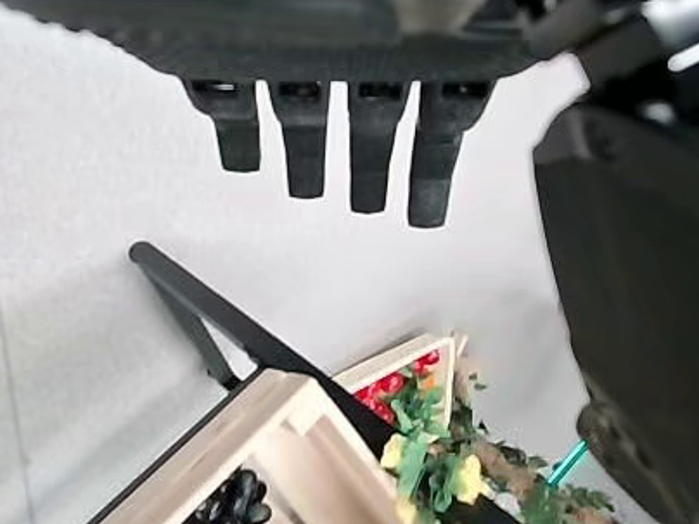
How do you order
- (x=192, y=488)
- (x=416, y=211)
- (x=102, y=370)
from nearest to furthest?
1. (x=416, y=211)
2. (x=192, y=488)
3. (x=102, y=370)

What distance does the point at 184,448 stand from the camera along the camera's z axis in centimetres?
43.1

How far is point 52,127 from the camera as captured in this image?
549mm

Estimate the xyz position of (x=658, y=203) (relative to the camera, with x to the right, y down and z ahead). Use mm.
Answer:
(34, -7, 59)

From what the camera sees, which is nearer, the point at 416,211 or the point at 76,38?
the point at 416,211

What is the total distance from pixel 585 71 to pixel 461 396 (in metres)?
1.278

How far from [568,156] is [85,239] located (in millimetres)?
654

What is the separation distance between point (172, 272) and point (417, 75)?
1.927 ft

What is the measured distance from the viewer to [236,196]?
29.86 inches

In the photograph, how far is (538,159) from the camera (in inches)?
2.84

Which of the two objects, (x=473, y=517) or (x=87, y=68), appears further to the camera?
(x=87, y=68)

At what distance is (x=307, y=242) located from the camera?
90.4cm

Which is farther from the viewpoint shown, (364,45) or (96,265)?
(96,265)

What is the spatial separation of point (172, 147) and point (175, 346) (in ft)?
0.978

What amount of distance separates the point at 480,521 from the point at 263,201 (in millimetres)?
560

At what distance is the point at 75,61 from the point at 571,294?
1.982ft

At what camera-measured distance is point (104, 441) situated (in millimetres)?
747

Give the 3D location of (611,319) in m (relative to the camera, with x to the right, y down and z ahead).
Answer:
(0.035, 0.007, 0.073)

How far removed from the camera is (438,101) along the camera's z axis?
0.332ft

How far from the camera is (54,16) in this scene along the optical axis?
58mm

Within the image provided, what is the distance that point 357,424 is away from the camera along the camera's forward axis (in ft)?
1.378

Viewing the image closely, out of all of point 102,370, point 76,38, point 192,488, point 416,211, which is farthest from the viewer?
point 102,370

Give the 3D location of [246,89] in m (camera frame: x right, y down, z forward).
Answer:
(-0.021, -0.036, 0.105)
